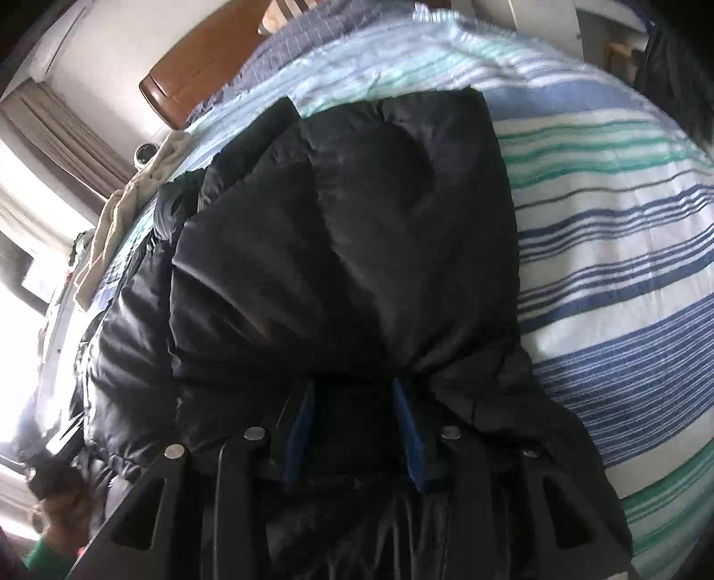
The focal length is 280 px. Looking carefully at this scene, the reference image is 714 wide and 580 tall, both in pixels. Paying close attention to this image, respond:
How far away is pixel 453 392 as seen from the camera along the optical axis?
0.281 feet

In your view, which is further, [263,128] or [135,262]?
[135,262]

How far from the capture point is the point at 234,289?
11.0 centimetres

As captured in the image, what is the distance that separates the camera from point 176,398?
113mm

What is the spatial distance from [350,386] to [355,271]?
45 mm

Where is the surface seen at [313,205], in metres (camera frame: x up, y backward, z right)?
(0.046, -0.117, -0.018)

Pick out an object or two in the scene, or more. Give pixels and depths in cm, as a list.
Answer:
- jacket [348,250]: 10.5 cm

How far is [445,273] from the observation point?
0.090 meters

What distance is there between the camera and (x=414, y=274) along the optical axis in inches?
3.64

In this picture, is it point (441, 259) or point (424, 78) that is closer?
point (441, 259)

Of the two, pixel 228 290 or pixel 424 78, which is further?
pixel 424 78

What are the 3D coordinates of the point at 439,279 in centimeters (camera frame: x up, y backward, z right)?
(1.0, -9.0, 3.0)

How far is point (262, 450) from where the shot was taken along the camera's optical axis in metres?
0.064

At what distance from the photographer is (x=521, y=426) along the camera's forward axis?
0.063 m

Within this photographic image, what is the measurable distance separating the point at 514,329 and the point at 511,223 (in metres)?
0.044

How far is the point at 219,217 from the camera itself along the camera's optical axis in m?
0.130

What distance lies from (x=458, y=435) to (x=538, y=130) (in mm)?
178

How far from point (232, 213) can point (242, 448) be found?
0.370 feet
